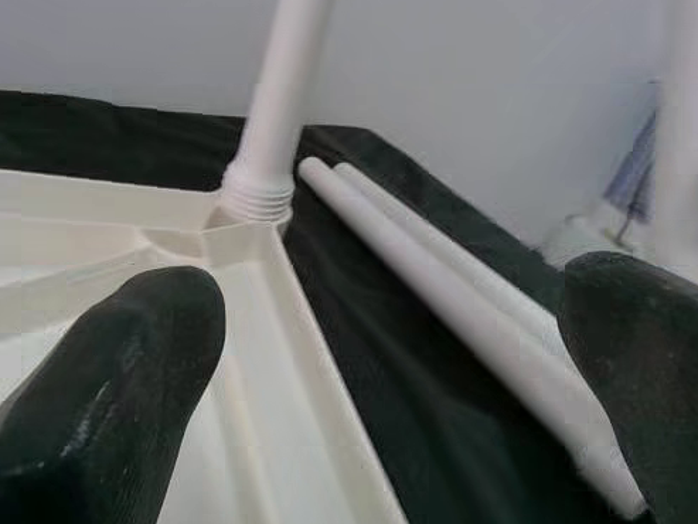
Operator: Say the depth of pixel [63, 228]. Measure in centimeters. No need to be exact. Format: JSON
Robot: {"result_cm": 34}
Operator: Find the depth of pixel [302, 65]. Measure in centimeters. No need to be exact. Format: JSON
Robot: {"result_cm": 37}
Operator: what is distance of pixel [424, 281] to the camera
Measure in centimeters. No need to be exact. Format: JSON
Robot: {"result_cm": 42}
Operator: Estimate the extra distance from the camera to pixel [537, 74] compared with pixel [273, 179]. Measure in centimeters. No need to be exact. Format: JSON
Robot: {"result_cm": 49}
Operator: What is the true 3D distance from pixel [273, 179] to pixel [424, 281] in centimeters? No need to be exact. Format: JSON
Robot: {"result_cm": 13}
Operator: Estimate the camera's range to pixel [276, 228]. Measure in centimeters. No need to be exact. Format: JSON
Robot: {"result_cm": 41}
